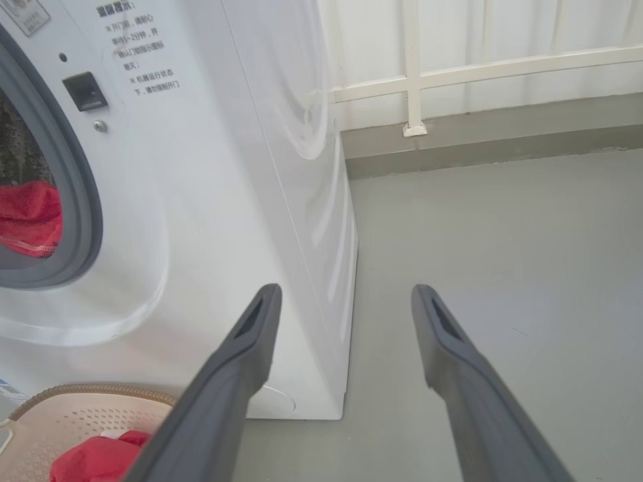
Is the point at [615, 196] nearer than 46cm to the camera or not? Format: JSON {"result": false}
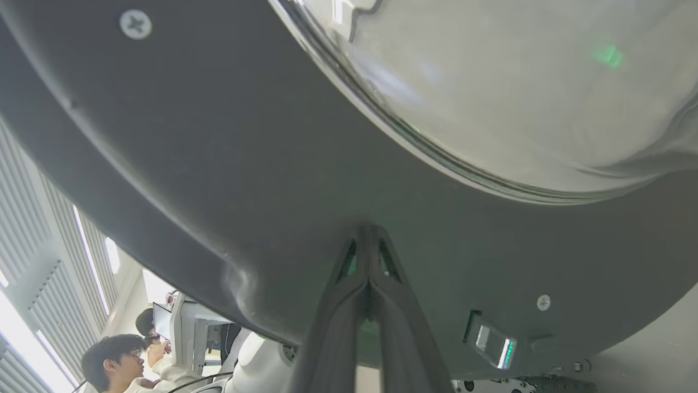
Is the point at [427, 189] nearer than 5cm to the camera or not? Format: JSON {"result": false}
